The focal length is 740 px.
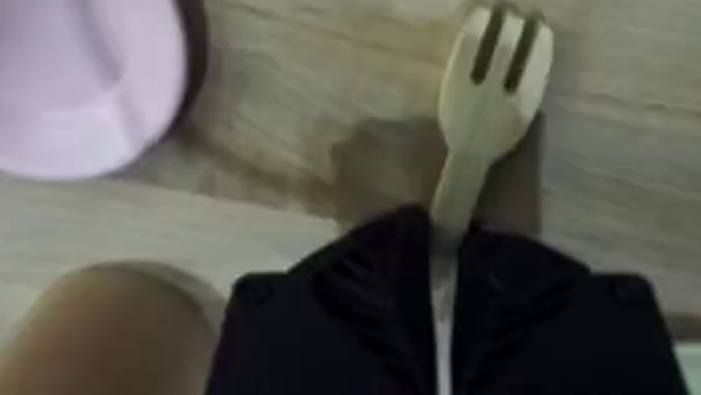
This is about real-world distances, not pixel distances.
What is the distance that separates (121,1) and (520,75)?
0.10m

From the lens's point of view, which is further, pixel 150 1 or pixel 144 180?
pixel 144 180

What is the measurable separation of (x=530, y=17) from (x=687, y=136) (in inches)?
2.17

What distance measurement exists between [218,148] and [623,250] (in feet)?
0.39

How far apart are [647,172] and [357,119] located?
0.265 feet

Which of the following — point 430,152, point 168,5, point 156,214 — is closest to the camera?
point 168,5

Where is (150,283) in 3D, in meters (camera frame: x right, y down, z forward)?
(-0.058, 0.025, 0.225)

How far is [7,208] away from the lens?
22.7 cm

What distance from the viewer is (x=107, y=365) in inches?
7.71

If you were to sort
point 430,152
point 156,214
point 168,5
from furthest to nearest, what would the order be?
point 156,214 > point 430,152 > point 168,5

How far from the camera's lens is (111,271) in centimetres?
22.7

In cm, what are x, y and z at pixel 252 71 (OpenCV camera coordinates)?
(-2.5, -3.3, 19.6)

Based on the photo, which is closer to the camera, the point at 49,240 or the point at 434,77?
the point at 434,77

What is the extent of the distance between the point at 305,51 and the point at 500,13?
5.1 cm

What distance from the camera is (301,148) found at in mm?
205

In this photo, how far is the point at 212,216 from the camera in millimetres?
220

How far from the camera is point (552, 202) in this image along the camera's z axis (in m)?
0.20

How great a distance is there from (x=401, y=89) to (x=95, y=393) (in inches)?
4.18

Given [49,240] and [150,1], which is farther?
[49,240]

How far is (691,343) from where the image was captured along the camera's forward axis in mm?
212

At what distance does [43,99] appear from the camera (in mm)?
201

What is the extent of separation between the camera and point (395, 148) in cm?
20.1

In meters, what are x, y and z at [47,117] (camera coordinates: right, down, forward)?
(-0.078, -0.021, 0.202)
